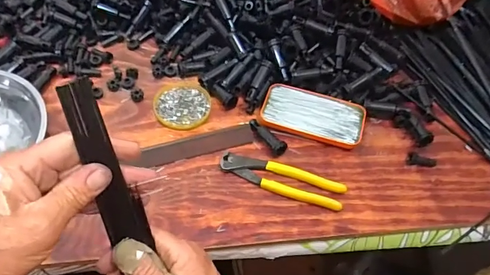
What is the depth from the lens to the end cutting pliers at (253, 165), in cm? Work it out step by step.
Edges: (220, 163), (342, 205)
True size across the view ≈ 17.0 cm
Size in the image = √((342 − 220)² + (205 − 163)²) = 129 px
Focal length ≈ 400 px
Depth = focal length × true size ÷ size in the image = 400 × 17.0 ÷ 129 = 52.7 cm
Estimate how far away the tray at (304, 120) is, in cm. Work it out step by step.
Edges: (263, 102), (363, 129)
True size across the view ≈ 15.1 cm
Size in the image = √((363 − 263)² + (129 − 102)²) = 104 px
Depth = focal length × true size ÷ size in the image = 400 × 15.1 ÷ 104 = 58.1 cm
